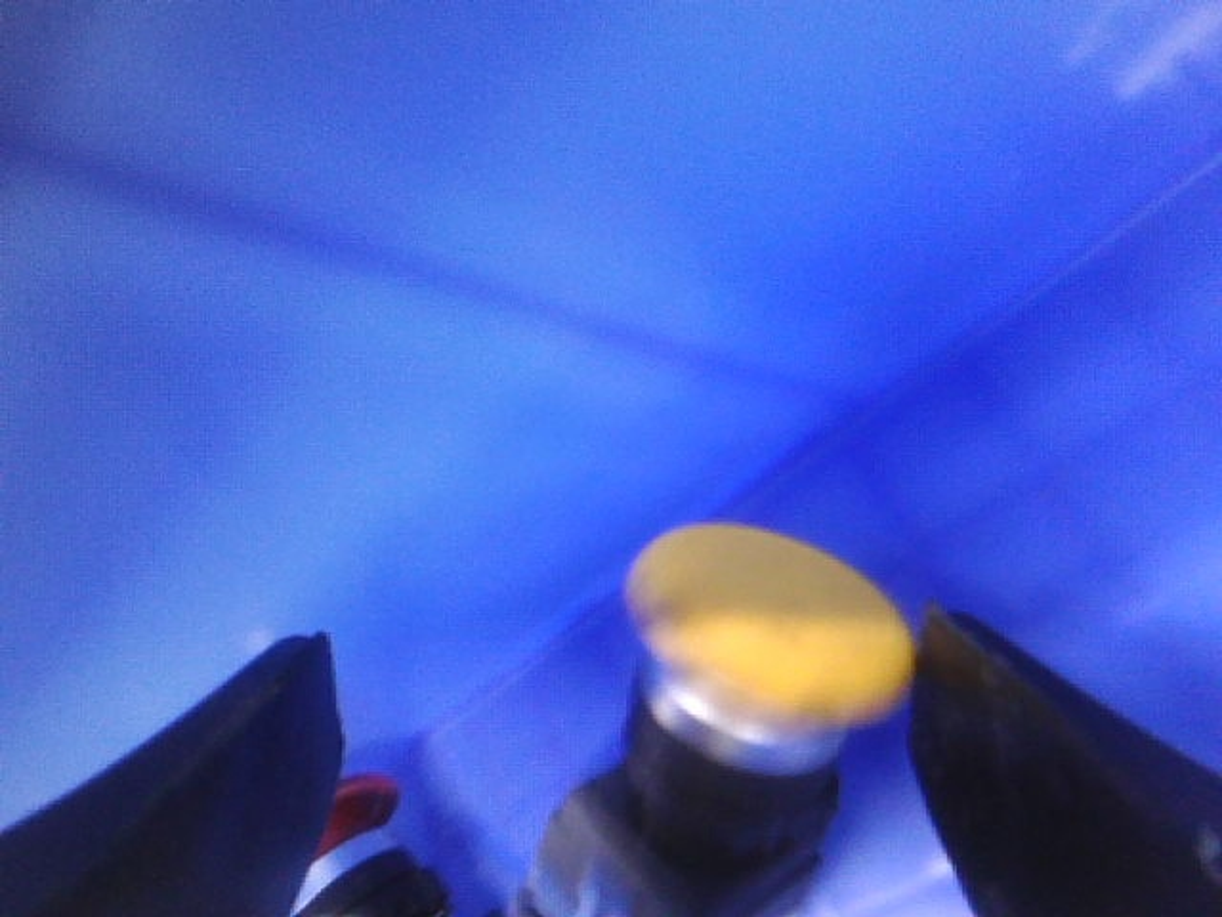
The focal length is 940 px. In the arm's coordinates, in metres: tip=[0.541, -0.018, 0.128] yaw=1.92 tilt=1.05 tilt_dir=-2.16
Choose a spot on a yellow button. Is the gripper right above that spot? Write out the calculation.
Yellow button: at (745, 610)
Where the gripper would land: (719, 706)
Error right in the picture ≈ 0.005 m
Error up in the picture ≈ 0.013 m
Picture right, in the arm's axes = (cos(yaw), sin(yaw)) = (cos(1.92), sin(1.92)) = (-0.342, 0.940)
Picture up, in the arm's axes = (-sin(yaw), cos(yaw)) = (-0.940, -0.342)
Move = error right · picture right + error up · picture up = 0.005 · (-0.342, 0.940) + 0.013 · (-0.940, -0.342) = (-0.014, 0.000) m
Target = tip + move = (0.541, -0.018) + (-0.014, 0.000) = (0.527, -0.018) m
Length of the move = √((-0.014)² + 0.000²) = 0.014 m
Lined up (within 0.02 m)? 0.014 < 0.02, so yes
